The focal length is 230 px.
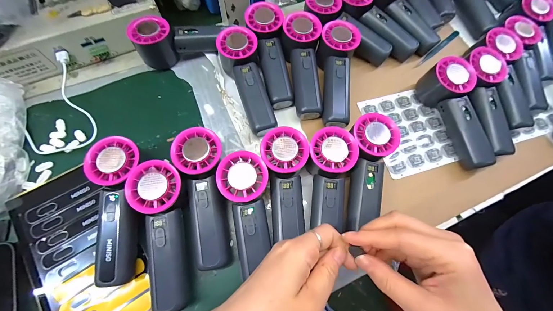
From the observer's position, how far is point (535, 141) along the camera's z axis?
36.2 cm

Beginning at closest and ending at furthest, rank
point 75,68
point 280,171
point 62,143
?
point 280,171 → point 62,143 → point 75,68

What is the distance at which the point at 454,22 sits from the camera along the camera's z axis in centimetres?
43.6

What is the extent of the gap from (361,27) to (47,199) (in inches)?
19.56

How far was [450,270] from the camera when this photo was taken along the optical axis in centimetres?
16.2

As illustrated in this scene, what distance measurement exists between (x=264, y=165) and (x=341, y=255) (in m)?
0.122

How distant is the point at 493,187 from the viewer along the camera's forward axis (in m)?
0.332

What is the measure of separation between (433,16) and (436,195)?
0.309m

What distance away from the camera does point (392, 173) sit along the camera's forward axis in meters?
0.324

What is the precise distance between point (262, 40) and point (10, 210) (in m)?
0.387

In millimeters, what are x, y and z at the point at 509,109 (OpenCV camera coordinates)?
(343, -67, 343)

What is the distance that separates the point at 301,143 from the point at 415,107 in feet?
0.697

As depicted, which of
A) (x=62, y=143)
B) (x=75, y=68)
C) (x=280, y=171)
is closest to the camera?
(x=280, y=171)

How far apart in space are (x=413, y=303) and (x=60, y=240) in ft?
1.213

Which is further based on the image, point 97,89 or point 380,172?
point 97,89

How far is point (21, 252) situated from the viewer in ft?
0.867

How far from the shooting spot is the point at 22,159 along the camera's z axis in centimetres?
29.8

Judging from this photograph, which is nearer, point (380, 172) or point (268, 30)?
point (380, 172)

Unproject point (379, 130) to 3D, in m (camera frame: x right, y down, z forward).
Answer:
(0.125, -0.031, 0.284)

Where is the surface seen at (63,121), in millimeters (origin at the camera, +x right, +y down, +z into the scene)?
(-304, -49, 333)

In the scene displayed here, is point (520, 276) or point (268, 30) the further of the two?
point (520, 276)

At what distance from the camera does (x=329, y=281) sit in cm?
17.7

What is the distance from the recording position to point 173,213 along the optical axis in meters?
0.263
